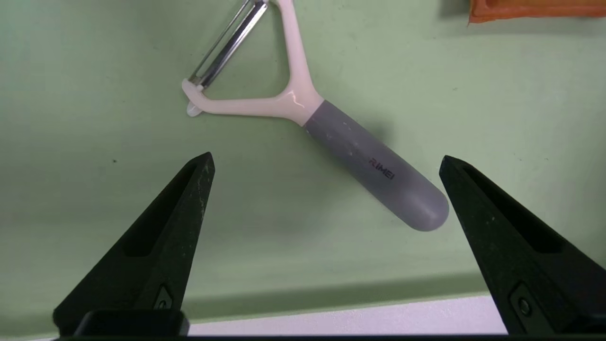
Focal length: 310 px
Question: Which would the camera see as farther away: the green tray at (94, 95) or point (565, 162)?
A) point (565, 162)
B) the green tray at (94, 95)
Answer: A

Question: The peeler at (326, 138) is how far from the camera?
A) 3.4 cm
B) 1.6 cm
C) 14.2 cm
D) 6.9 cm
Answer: C

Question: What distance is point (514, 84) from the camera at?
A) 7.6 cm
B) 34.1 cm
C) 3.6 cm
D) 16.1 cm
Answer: D

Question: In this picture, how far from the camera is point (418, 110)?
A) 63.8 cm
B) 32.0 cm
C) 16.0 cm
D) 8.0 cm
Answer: C

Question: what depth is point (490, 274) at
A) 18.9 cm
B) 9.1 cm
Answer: B

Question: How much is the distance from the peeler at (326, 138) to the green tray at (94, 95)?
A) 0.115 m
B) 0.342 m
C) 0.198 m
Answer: A

